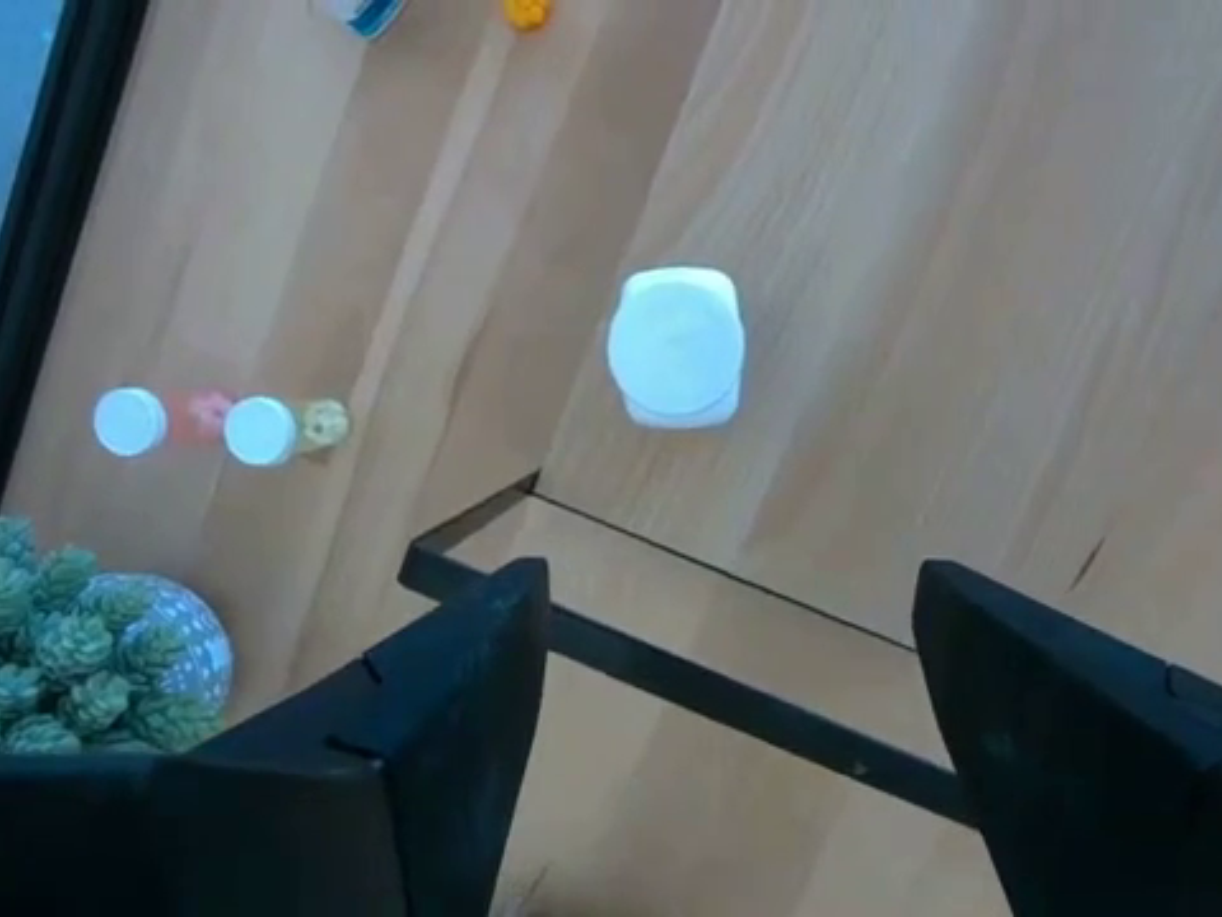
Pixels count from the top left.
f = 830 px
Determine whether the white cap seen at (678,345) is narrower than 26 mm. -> no
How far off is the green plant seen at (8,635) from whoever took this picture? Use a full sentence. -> The camera sees the green plant seen at (8,635) at a depth of 29.7 cm.
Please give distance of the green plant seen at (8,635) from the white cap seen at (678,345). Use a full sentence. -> The green plant seen at (8,635) and the white cap seen at (678,345) are 26.7 cm apart.
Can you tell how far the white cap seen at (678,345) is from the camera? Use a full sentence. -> From the lens, the white cap seen at (678,345) is about 23.8 cm away.
